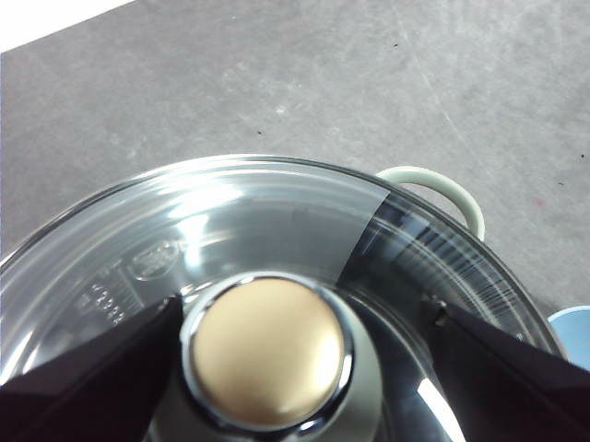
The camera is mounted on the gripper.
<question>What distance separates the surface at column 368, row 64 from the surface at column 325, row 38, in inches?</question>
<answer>2.7</answer>
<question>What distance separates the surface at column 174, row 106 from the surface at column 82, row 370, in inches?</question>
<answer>15.3</answer>
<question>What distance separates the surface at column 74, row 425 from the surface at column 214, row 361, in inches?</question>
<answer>1.4</answer>
